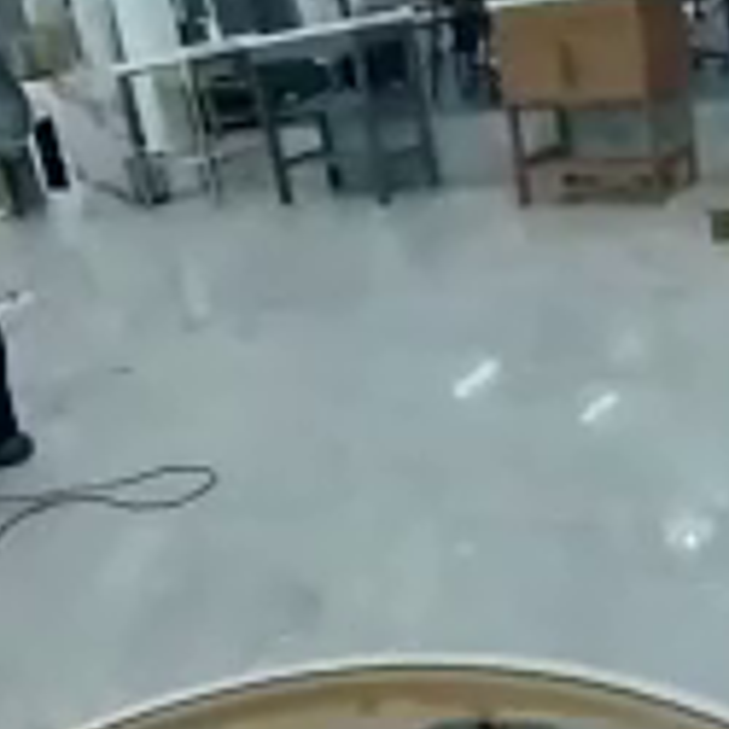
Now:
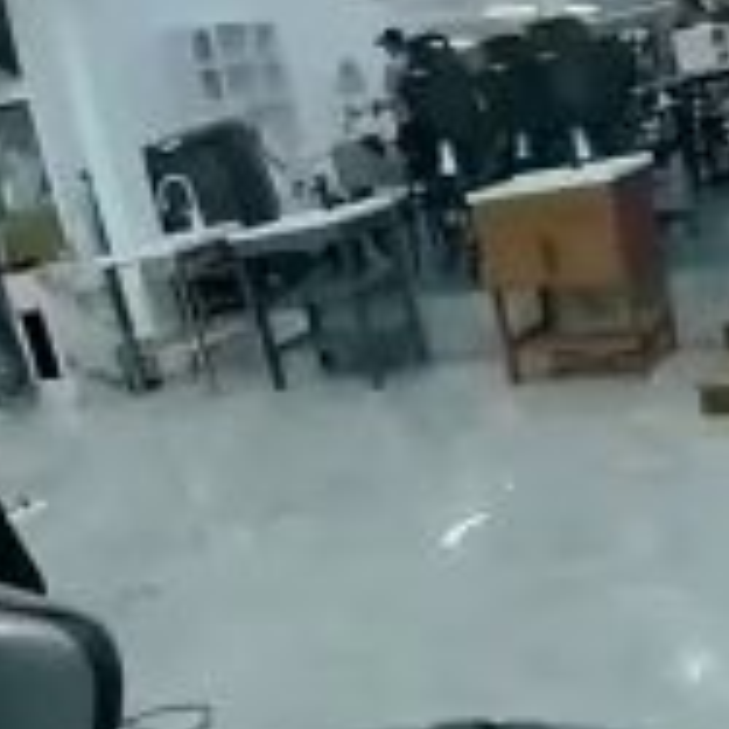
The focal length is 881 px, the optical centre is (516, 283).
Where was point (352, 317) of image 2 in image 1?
[364, 135]
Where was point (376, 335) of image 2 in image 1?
[387, 153]
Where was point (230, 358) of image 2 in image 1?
[238, 173]
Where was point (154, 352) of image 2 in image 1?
[164, 166]
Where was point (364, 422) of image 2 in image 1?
[367, 236]
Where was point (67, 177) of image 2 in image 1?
out of view
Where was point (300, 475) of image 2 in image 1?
[293, 278]
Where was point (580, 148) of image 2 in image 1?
out of view
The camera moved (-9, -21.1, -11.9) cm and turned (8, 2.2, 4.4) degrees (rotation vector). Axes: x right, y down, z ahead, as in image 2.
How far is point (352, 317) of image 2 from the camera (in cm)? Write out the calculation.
In image 1: (364, 135)
Lens distortion: small
Corrected for the turn = (364, 135) rotated by (-8, -2.2, -4.4) degrees = (325, 272)
Shift in y = 272 − 317 = -45 px
Pixels from centre = 272 − 283 = -11 px
Depth = (focal length × move down − pixels from centre × move ahead) ÷ shift = (881 × (-21.1) − (-11) × (-11.9)) ÷ (-45) = (-18589.1 − 130.9) ÷ (-45) = -18720 ÷ (-45) = 416.0 cm
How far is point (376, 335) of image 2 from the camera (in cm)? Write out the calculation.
In image 1: (387, 153)
Lens distortion: small
Corrected for the turn = (387, 153) rotated by (-8, -2.2, -4.4) degrees = (349, 288)
Shift in y = 288 − 335 = -47 px
Pixels from centre = 288 − 283 = 5 px
Depth = (focal length × move down − pixels from centre × move ahead) ÷ shift = (881 × (-21.1) − 5 × (-11.9)) ÷ (-47) = (-18589.1 − (-59.5)) ÷ (-47) = -18529.6 ÷ (-47) = 394.2 cm
